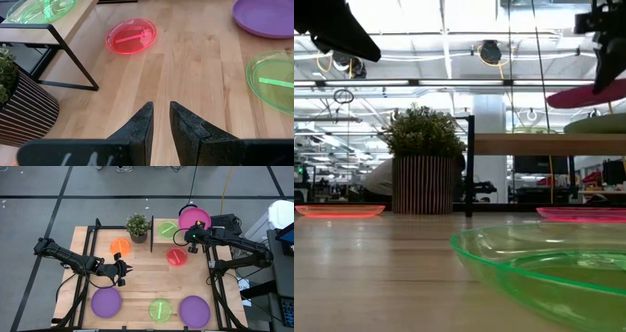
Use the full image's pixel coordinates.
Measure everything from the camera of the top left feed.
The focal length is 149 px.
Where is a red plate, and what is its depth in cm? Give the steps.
Location: (131, 35)
Edges: (107, 44), (155, 28)
Size in the image = sqrt((155 - 107)**2 + (44 - 28)**2) = 51 px
Physical size ~ 15.8 cm
Distance from the camera = focal length * physical size / size in the image = 149 * 15.8 / 51 = 46.2 cm
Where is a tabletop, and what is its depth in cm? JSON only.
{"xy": [192, 79], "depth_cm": 34.0}
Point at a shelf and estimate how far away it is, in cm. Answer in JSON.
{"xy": [69, 27], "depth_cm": 26.8}
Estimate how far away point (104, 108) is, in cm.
33.5
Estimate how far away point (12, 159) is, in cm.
30.3
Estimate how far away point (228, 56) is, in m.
0.36
